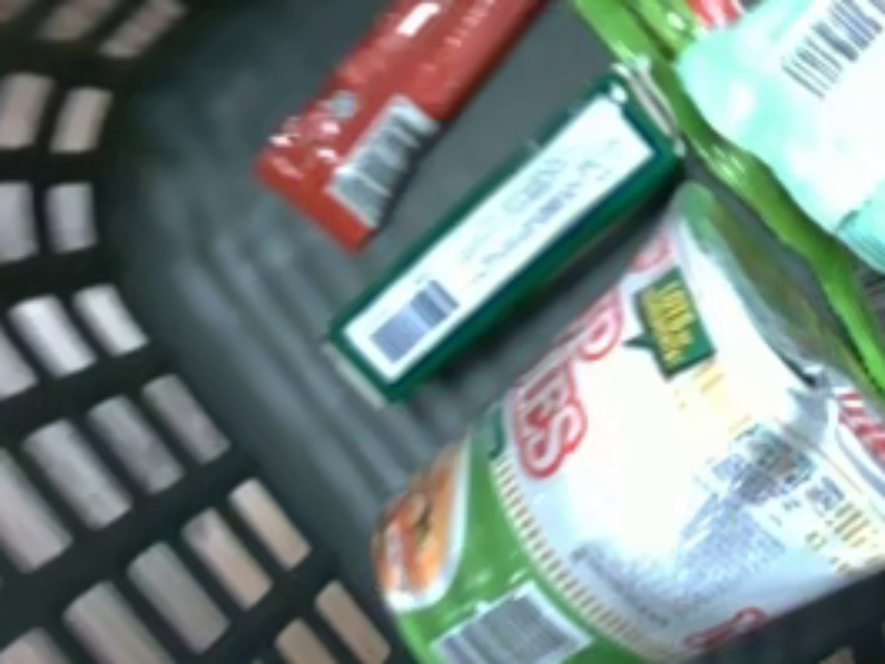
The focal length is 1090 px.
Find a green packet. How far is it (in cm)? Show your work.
Position in the image: (562, 195)
Edges: (355, 376), (662, 108)
Size in the image = sqrt((662 - 355)^2 + (376 - 108)^2) = 408 px
Real size: about 9.6 cm
Distance from the camera = focal length * real size / size in the image = 1090 * 9.6 / 408 = 25.6 cm
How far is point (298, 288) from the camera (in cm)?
29.5
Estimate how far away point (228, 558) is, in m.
0.263
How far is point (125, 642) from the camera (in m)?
0.222
